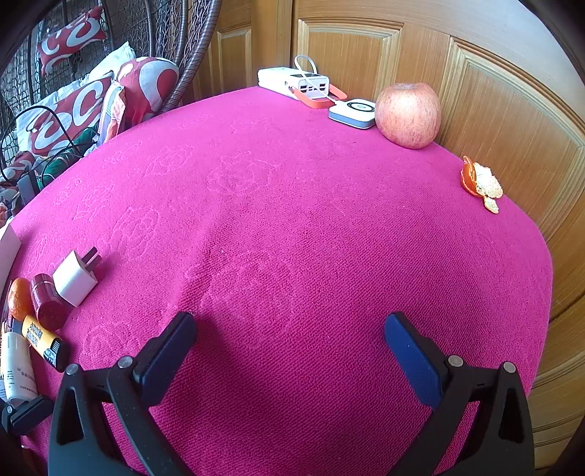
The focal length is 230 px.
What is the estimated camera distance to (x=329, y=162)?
191 millimetres

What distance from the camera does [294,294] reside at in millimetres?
118

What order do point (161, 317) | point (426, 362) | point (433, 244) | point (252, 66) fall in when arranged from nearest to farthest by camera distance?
point (426, 362), point (161, 317), point (433, 244), point (252, 66)

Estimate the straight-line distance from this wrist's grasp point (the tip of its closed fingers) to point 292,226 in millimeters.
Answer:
53

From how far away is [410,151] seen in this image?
0.695 feet

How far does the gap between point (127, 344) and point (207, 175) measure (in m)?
0.147

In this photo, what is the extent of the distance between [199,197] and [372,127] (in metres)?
0.224

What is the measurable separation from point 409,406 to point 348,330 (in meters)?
0.054

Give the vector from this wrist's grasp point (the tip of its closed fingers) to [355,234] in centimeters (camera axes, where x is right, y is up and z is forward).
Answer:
(4.1, 4.5, 1.3)

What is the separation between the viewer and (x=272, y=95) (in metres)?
0.323

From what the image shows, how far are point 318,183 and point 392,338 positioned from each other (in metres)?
0.124

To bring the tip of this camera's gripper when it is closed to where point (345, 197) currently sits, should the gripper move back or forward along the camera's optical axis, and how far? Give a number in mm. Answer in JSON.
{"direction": "forward", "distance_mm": 34}

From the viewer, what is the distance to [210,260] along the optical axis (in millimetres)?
130

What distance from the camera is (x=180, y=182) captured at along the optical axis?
0.177m

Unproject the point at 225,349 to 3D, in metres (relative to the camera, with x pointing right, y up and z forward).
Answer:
(-0.032, -0.051, 0.101)

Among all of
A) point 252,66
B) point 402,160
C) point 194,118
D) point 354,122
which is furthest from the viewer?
point 252,66

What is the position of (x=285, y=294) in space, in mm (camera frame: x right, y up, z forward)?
(-2, -25, 118)

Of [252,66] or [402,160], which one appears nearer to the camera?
[402,160]

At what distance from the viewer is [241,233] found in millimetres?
142

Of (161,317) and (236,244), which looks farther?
(236,244)

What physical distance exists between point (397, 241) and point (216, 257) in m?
0.117

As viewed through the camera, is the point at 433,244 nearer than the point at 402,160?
Yes

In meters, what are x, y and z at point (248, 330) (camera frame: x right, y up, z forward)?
(-0.021, -0.042, 0.107)

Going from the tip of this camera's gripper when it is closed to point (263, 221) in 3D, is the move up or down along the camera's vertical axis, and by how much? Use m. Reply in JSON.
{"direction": "up", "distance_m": 0.054}

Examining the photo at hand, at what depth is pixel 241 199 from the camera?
0.162m

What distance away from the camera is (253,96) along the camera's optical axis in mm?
322

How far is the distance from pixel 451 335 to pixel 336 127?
9.52 inches
